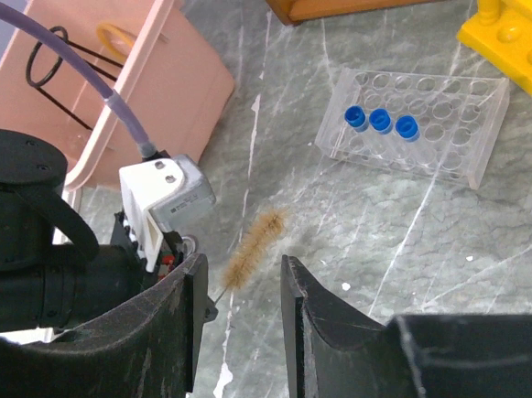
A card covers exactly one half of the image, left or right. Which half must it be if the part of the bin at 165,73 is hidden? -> Left
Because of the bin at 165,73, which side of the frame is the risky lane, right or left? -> Left
